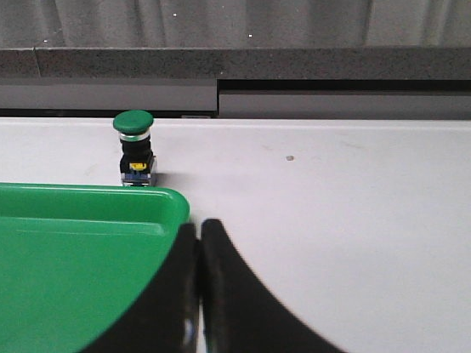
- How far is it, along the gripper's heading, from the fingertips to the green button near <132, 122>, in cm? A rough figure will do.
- 27 cm
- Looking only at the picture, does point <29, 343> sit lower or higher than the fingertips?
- lower
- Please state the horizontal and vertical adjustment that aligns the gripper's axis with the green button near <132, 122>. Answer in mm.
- 64 mm to the left, then 51 mm down
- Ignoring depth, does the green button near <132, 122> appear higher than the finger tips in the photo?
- yes
